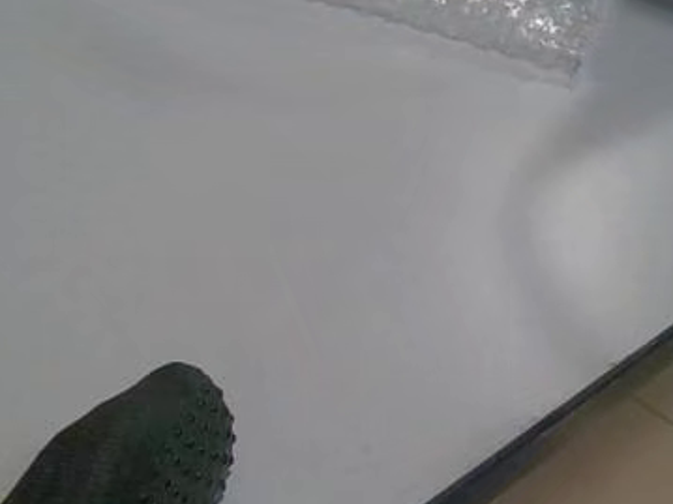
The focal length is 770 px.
Please tell me the depth of pixel (59, 240) as seen from the camera. [millimeters] Return JSON.
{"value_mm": 131}
Between pixel (59, 240) and pixel (113, 431), what's the distance in millimeters? Return JSON.
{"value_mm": 62}
does pixel (149, 489) exceed 50 millimeters in distance from the camera
Return JSON.
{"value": true}
From where the camera stands, is pixel (529, 205) or pixel (113, 431) closer? Return JSON.
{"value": "pixel (113, 431)"}
what is distance of pixel (224, 223) to the camera
[millimeters] Return JSON.
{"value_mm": 137}
From this vantage point, how far off is pixel (188, 109) in millimeters? Return JSON.
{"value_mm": 159}
From pixel (529, 205), how far is pixel (149, 489) in millimeters? Return JSON.
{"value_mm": 99}
Give me the depth of pixel (394, 77). [millimeters] Return JSON.
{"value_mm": 172}
